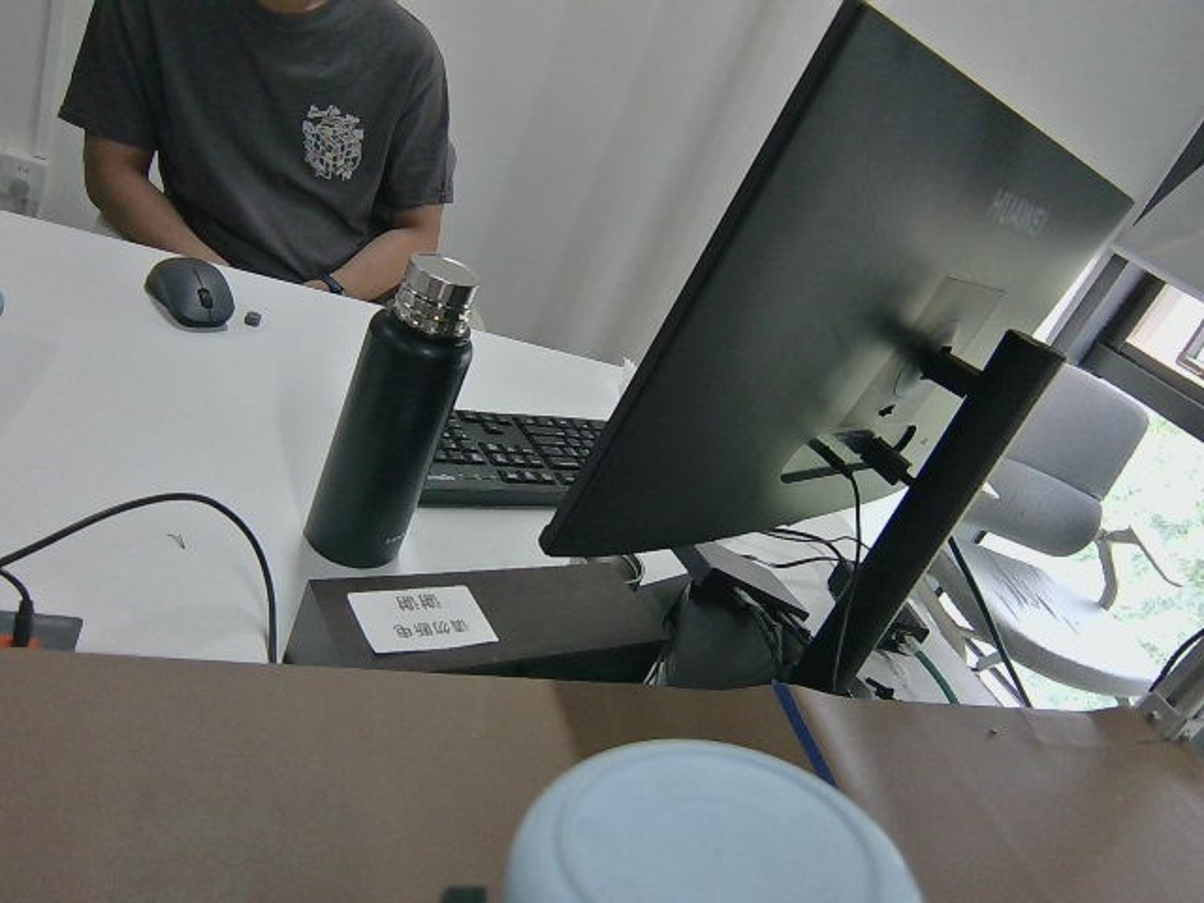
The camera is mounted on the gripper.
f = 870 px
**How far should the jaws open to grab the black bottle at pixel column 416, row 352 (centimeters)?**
7

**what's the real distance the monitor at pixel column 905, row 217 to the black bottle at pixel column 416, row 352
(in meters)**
0.30

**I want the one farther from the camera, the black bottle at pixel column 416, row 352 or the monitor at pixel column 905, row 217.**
black bottle

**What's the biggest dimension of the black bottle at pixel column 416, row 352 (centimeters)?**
23

